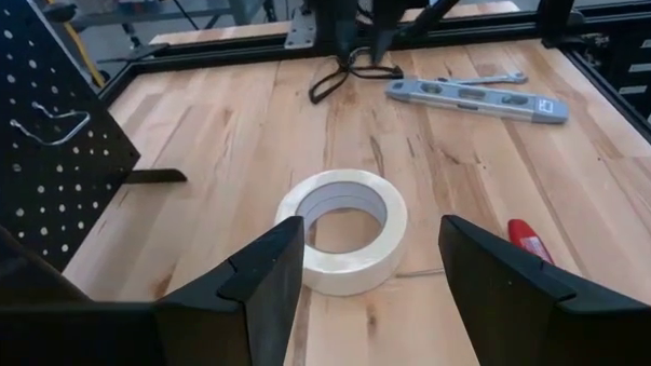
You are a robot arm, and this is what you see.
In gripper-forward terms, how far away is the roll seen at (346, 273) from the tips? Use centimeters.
Around 12.8 cm forward.
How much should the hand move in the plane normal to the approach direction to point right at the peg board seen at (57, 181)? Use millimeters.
Move 267 mm left and 56 mm down.
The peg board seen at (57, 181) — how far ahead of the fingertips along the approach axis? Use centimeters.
19.2 cm in the pointing direction.
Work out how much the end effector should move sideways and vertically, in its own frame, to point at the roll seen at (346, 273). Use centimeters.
Go 0.8 cm left and 10.6 cm down.
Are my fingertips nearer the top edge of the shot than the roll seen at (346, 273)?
Yes.
